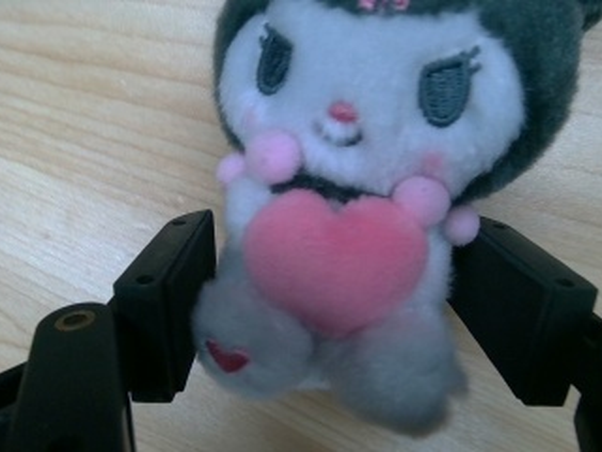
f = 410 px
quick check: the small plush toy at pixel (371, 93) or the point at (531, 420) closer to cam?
small plush toy at pixel (371, 93)
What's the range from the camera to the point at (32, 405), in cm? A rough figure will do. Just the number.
5
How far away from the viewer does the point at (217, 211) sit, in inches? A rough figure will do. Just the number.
5
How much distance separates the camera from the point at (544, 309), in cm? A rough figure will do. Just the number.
7
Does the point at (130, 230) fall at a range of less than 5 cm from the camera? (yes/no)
no
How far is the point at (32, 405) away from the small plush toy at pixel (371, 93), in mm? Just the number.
63
